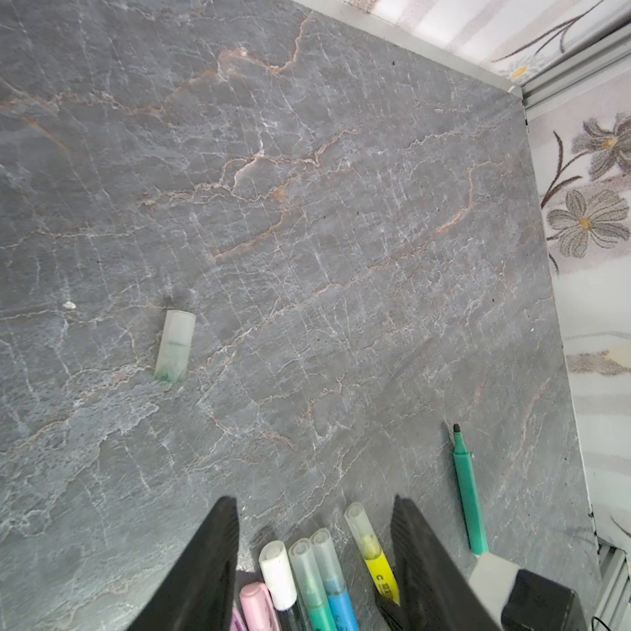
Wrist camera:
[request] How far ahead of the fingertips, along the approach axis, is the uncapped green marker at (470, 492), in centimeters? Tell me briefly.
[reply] Around 16.1 centimeters to go.
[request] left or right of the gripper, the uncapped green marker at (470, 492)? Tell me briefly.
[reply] Right for the uncapped green marker at (470, 492).
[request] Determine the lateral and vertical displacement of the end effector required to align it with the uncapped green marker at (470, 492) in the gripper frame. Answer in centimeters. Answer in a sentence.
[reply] Shift 14.5 centimeters to the right and 20.1 centimeters down.
